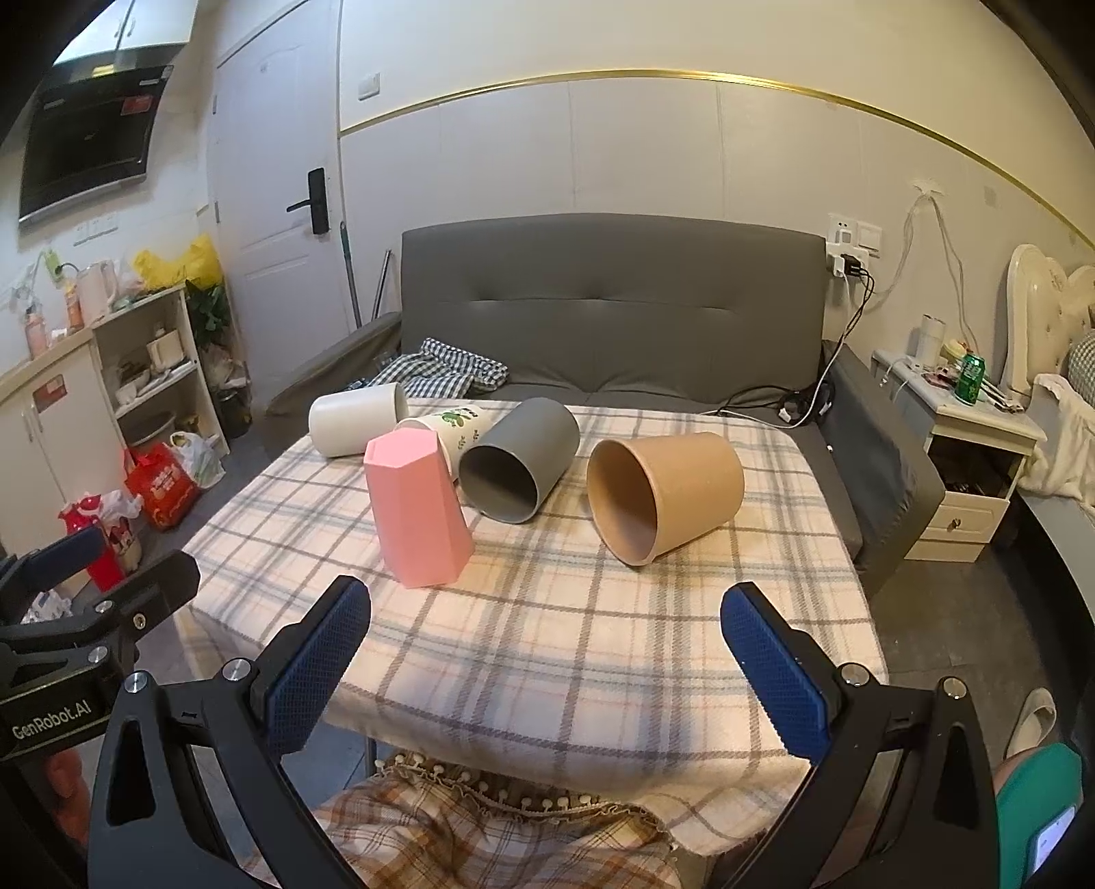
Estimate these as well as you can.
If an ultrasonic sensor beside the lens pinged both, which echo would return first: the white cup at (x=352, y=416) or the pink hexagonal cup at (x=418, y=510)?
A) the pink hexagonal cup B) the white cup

A)

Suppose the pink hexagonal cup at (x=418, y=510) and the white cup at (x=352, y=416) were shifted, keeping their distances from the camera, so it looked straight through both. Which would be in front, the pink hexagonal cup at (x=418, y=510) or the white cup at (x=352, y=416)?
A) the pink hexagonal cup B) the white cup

A)

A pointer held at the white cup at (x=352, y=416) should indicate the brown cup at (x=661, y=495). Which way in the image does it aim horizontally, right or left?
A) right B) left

A)

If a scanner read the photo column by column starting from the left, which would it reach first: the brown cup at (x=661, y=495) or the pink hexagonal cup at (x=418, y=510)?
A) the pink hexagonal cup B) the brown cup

A)

